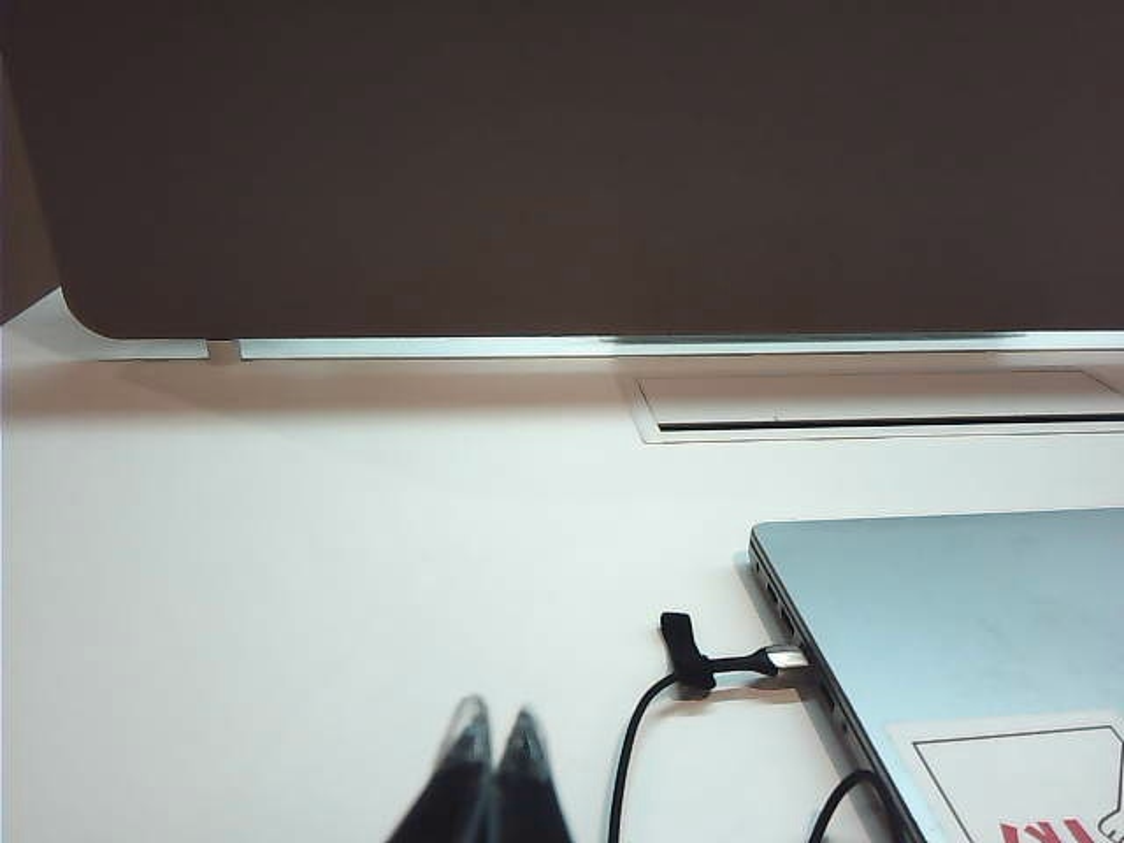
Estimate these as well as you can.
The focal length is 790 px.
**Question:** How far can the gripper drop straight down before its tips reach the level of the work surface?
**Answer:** around 164 millimetres

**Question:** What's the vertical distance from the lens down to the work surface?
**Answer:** around 240 millimetres

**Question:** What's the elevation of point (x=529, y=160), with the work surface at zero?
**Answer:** around 159 millimetres

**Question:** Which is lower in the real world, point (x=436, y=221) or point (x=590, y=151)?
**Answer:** point (x=436, y=221)

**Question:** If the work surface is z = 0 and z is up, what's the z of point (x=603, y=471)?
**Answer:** around 0 millimetres

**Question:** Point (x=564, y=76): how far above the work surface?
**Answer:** around 214 millimetres

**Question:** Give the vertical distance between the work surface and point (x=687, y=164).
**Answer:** around 158 millimetres

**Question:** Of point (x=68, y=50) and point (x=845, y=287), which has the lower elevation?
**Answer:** point (x=845, y=287)

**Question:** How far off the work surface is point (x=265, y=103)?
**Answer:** around 192 millimetres

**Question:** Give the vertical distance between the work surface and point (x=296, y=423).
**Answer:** around 0 millimetres

